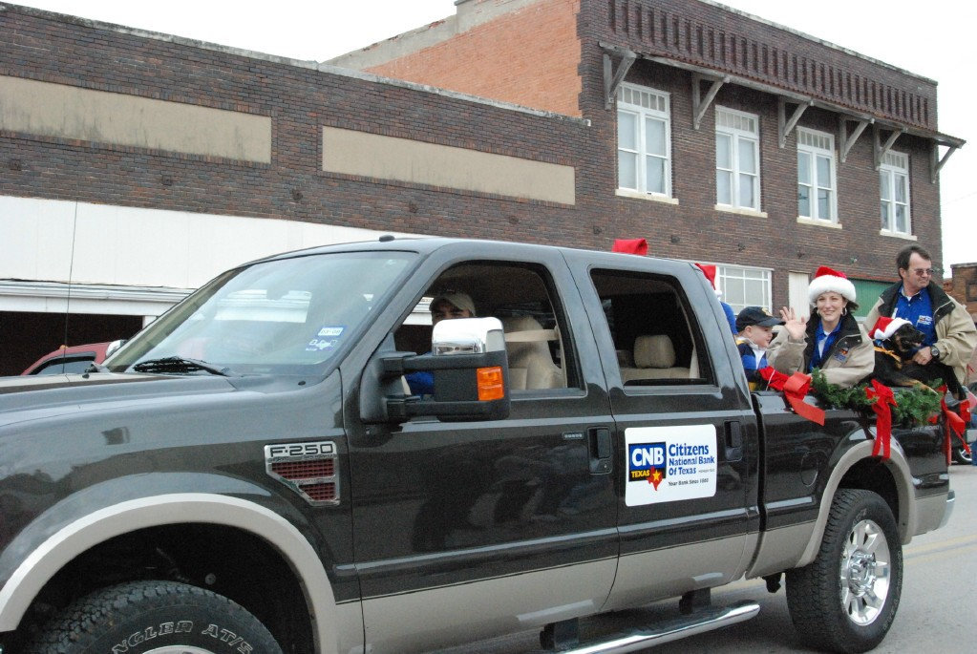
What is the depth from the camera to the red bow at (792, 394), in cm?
542.2
